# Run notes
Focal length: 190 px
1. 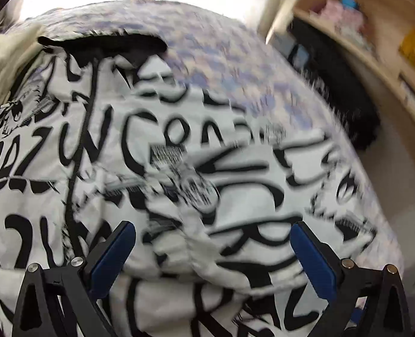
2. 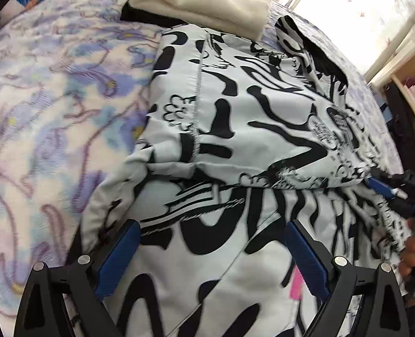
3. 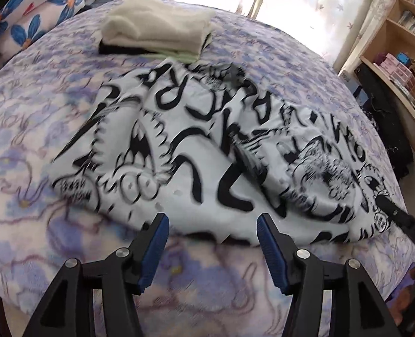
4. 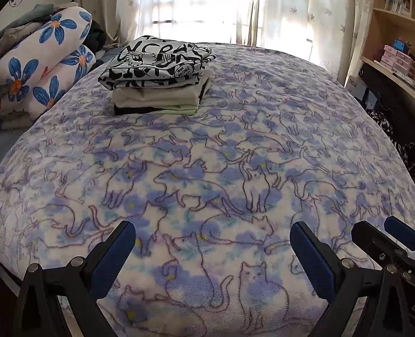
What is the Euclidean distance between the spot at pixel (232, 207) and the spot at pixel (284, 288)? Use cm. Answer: 15.2cm
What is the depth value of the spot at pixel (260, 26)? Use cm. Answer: 109.6cm
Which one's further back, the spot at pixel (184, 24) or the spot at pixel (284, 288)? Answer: the spot at pixel (184, 24)
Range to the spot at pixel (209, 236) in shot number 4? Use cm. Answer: 25.8cm
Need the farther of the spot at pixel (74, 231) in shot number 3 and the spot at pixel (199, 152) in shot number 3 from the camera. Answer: the spot at pixel (199, 152) in shot number 3
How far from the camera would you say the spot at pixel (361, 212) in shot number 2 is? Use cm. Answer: 20.1cm
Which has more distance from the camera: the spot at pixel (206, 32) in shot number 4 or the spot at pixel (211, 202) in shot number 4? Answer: the spot at pixel (206, 32) in shot number 4
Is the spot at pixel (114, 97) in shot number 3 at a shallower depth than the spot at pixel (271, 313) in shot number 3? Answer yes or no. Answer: no
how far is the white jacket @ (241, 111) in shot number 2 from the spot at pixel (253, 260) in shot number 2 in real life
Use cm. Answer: 12.2cm
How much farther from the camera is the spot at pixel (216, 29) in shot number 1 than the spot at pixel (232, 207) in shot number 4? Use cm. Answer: 22.9cm
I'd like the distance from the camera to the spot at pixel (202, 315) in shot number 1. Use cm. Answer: 12.6cm
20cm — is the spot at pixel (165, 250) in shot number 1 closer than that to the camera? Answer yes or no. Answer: yes
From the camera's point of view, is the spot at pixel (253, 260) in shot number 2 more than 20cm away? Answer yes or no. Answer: no
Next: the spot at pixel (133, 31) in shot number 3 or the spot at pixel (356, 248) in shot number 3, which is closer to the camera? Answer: the spot at pixel (356, 248) in shot number 3
